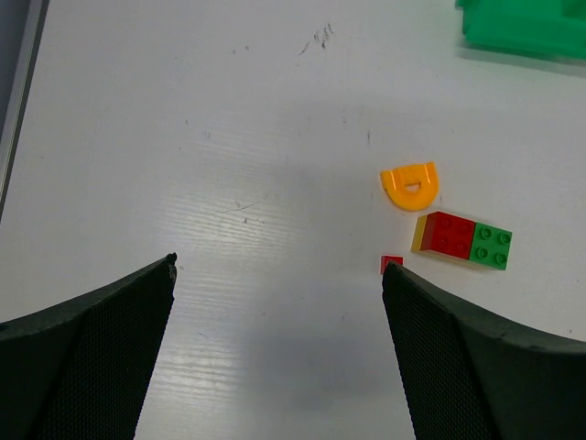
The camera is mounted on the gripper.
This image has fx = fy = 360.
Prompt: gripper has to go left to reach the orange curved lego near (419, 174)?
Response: no

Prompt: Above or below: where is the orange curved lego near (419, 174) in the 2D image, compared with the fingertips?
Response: above

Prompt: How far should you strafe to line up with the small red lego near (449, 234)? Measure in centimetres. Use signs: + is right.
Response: 12.8

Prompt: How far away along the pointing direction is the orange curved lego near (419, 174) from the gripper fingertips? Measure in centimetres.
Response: 15.4

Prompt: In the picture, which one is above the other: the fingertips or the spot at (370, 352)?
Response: the fingertips

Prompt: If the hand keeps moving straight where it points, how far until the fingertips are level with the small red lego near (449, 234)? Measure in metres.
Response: 0.092

